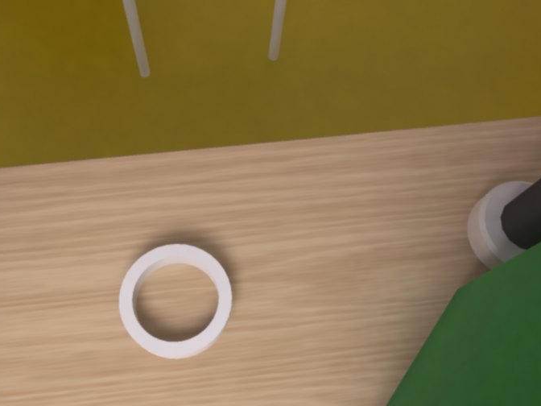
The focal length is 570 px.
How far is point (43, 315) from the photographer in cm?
50.6

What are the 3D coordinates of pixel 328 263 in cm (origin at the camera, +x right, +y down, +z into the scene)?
(5.4, 5.8, 54.4)

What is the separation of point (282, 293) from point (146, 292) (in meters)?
0.125

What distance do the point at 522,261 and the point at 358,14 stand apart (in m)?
1.496

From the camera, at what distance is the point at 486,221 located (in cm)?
53.4

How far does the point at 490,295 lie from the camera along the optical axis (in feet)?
1.414

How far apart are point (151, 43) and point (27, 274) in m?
1.284

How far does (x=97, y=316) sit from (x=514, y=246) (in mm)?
384

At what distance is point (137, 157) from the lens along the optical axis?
0.568m

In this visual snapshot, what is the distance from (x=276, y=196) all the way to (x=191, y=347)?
0.170 meters

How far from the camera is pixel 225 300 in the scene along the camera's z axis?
50.0cm

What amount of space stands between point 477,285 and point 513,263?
2.32 inches

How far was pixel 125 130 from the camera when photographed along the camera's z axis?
1.569m

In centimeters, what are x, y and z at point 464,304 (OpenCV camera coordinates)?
(16.2, 8.5, 48.4)

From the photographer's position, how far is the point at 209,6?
1.741 metres

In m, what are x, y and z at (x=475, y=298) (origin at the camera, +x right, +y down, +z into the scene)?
(0.164, 0.077, 0.464)

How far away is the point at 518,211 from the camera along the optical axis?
1.651 feet

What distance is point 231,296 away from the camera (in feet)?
1.646
